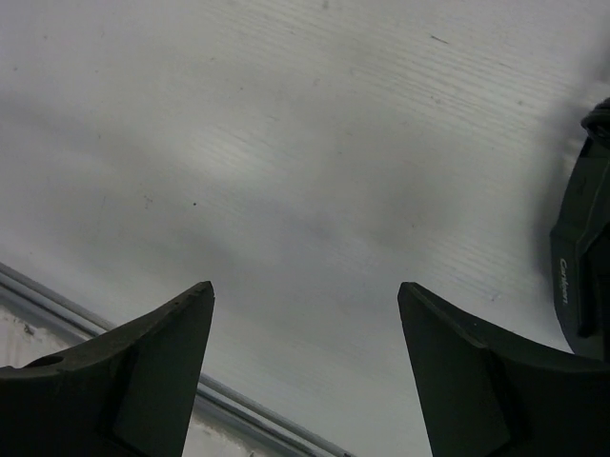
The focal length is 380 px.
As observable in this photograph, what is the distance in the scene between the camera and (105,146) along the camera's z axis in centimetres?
25.7

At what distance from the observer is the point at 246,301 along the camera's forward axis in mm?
261

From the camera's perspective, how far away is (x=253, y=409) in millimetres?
287

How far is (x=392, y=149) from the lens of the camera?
210mm

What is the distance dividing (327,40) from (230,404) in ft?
0.87

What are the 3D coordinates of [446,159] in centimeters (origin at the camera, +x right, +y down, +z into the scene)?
(7.5, -3.9, 20.4)

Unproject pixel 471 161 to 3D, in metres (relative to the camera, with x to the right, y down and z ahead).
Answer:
(0.087, -0.038, 0.201)

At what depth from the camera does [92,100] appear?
0.25m

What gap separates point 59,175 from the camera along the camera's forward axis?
0.899ft

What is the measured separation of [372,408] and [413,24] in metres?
0.24

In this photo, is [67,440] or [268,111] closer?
[67,440]

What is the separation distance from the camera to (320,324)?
251mm

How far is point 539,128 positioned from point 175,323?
0.19 m

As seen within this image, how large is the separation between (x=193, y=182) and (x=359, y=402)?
18.8cm

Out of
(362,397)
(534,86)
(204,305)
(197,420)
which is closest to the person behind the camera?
(204,305)

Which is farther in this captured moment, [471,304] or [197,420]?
[197,420]

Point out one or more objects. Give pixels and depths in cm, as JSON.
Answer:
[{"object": "table", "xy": [286, 143], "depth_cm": 22.4}]

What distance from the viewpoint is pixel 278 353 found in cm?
26.6
